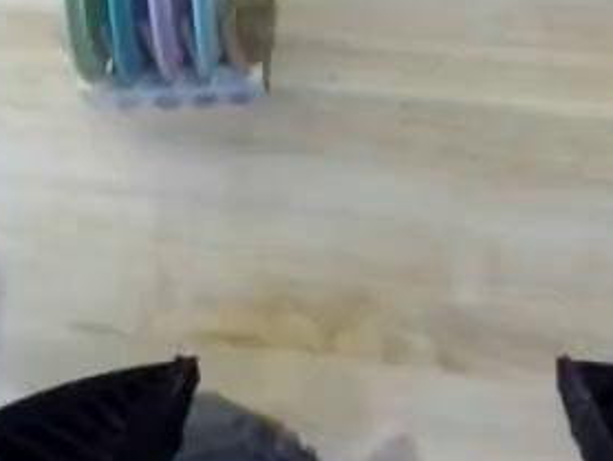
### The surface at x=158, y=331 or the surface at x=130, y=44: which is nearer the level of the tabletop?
the surface at x=158, y=331

